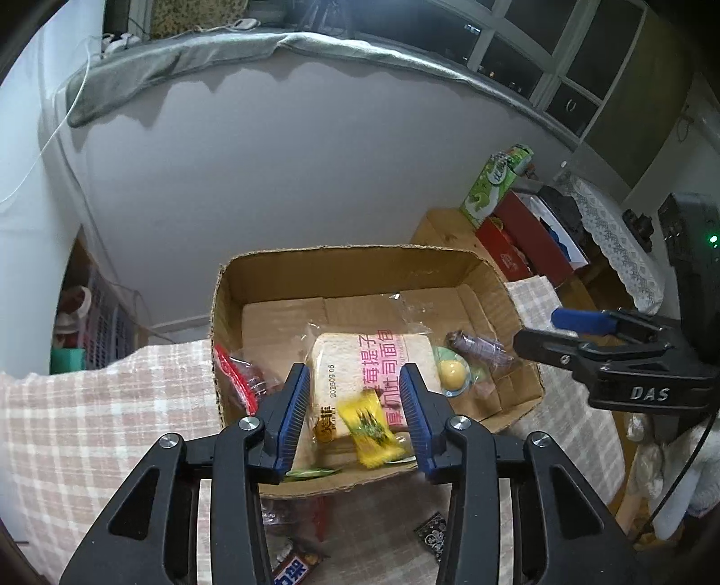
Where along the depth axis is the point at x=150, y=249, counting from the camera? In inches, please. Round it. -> 21 in
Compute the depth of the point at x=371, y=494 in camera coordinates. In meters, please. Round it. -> 0.18 m
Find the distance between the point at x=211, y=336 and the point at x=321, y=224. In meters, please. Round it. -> 0.61 m
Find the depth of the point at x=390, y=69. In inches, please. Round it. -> 16 in
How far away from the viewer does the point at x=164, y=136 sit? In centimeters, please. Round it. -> 35 cm
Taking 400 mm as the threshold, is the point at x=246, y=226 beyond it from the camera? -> yes
